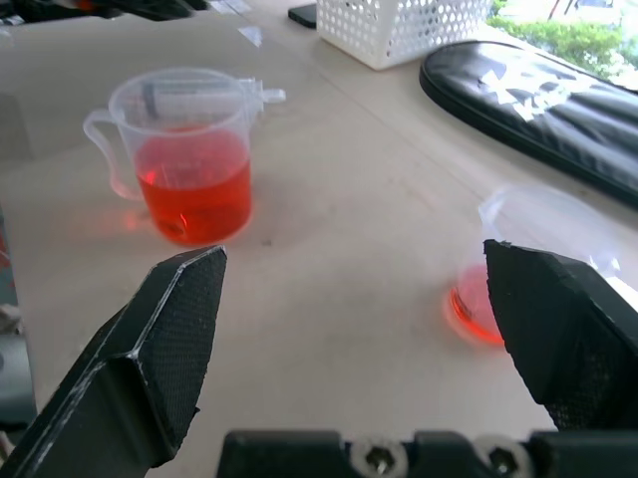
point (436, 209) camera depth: 35 cm.
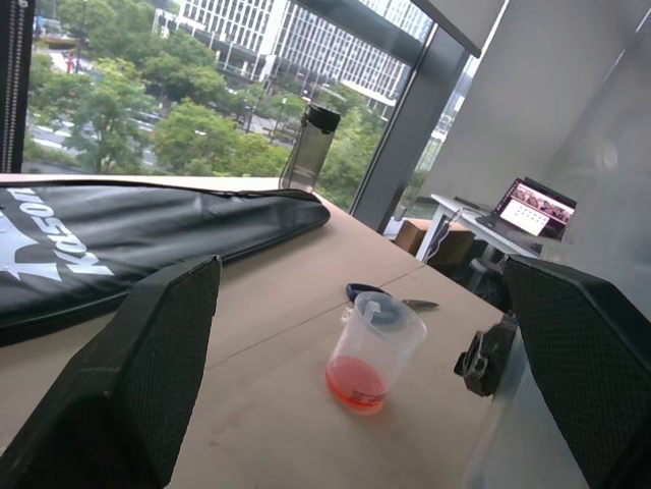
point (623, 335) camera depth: 7 cm.
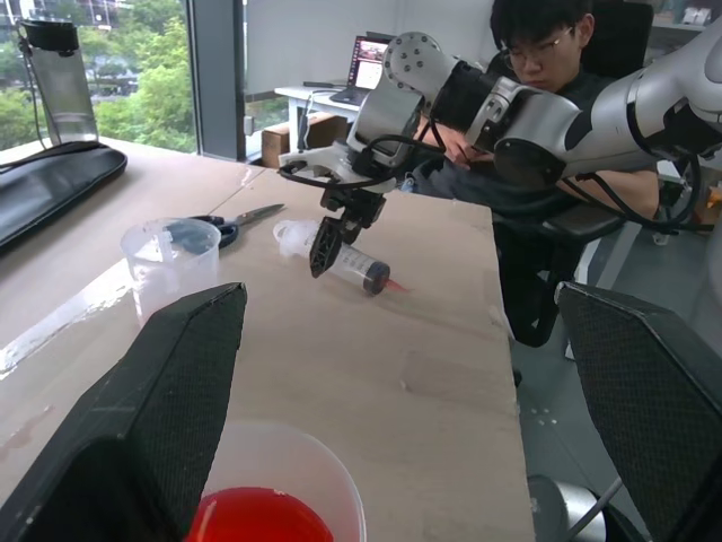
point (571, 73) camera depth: 94 cm.
